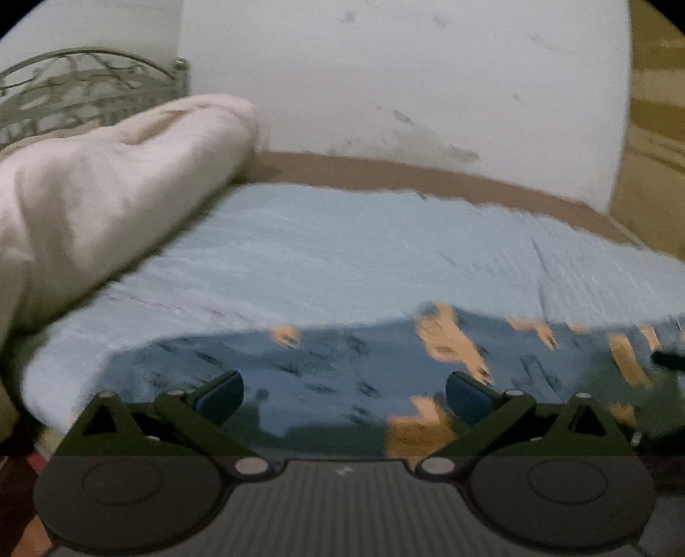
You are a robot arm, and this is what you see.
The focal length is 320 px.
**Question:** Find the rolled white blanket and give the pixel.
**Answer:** (111, 180)

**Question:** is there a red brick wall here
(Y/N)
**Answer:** N

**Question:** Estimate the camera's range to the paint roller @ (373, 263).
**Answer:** I don't see a paint roller.

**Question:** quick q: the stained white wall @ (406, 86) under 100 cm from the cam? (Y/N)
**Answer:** N

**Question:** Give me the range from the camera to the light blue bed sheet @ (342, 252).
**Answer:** 41.1 cm from the camera.

